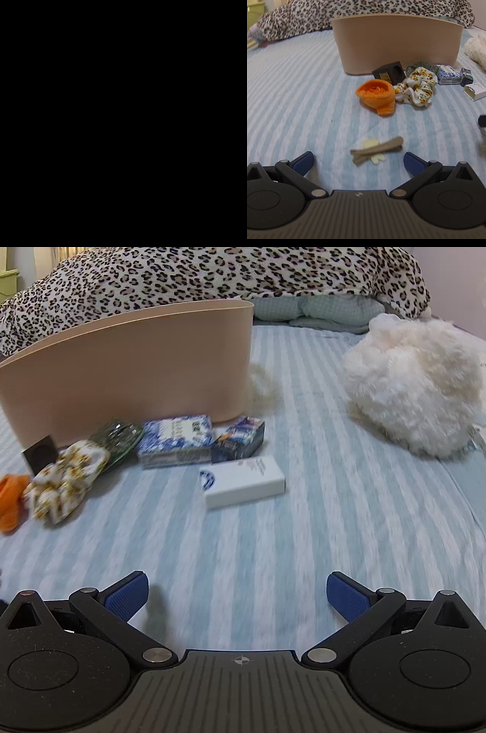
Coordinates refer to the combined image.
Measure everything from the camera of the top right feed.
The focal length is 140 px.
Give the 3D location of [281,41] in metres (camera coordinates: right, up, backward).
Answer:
(-0.522, 0.487, -0.628)

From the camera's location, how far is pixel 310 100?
205 millimetres

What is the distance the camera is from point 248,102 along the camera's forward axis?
219mm

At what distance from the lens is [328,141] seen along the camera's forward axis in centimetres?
15.5

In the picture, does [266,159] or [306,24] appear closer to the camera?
[266,159]

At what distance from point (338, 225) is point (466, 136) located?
0.186 m

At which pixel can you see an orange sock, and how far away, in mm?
[376,96], 160 mm

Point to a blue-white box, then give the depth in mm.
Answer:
(449, 74), 221 mm

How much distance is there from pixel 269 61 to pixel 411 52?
48.1cm

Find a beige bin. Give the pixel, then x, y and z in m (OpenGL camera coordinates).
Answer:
(397, 42), at (0.055, 0.134, -0.207)

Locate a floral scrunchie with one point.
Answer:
(418, 88)

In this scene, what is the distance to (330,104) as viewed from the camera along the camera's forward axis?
197 millimetres

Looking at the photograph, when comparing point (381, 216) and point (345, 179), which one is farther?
point (345, 179)

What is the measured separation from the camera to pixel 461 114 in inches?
6.95

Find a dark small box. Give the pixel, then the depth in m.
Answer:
[466,77], 0.215 m

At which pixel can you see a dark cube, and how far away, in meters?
(389,73), 0.193 meters

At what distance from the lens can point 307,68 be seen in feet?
0.961

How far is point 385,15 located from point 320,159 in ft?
0.728

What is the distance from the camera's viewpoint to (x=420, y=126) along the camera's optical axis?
0.165 m

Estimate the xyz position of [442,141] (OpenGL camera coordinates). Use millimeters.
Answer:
(94, -27, -150)

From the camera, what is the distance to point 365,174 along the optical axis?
132 millimetres

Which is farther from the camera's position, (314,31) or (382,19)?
(314,31)

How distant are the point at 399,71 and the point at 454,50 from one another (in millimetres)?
167
